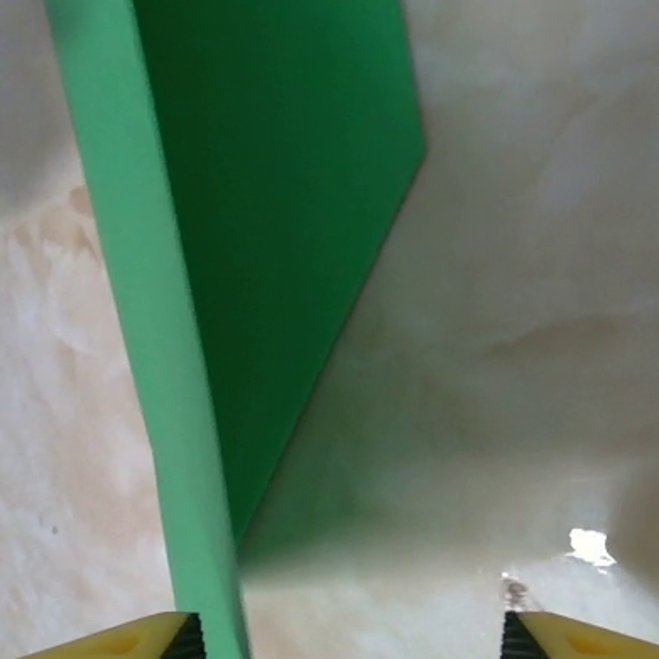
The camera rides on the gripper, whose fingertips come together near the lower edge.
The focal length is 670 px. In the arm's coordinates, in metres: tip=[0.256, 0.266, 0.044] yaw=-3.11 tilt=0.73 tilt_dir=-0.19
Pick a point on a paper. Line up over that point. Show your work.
Paper: at (274, 183)
Going straight down, the gripper lands at: (478, 547)
Error right in the image ≈ -0.041 m
Error up in the image ≈ 0.061 m
Image right, in the arm's axes = (cos(yaw), sin(yaw)) = (cos(-3.11), sin(-3.11)) = (-1.000, -0.032)
Image up, in the arm's axes = (-sin(yaw), cos(yaw)) = (0.032, -1.000)
Move = error right × image right + error up × image up = -0.041 × (-1.000, -0.032) + 0.061 × (0.032, -1.000) = (0.043, -0.060) m
Goal = tip + move = (0.256, 0.266) + (0.043, -0.060) = (0.299, 0.206) m
Distance to move = √(0.043² + (-0.060)²) = 0.074 m
Lined up already (within 0.02 m)? 0.074 ≥ 0.02, so no
